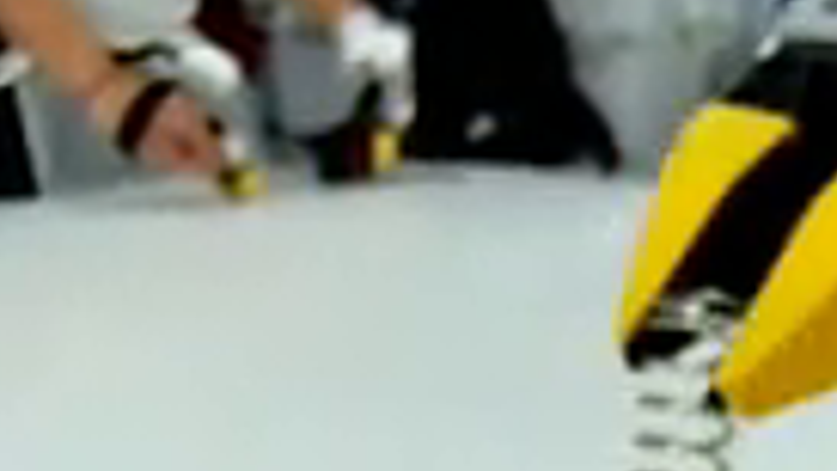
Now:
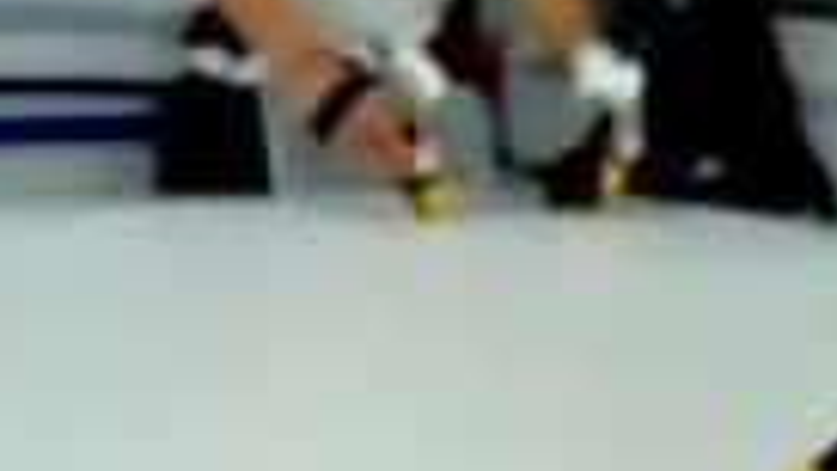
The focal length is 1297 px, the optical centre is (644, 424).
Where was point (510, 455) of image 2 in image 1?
[299, 467]
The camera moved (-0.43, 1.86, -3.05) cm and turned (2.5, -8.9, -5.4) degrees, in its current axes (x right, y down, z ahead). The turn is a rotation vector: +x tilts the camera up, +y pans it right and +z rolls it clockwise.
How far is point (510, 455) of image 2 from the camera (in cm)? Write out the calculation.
Same point in image 1: (299, 467)
Lens distortion: too large to triangulate
Depth: about 61.7 cm
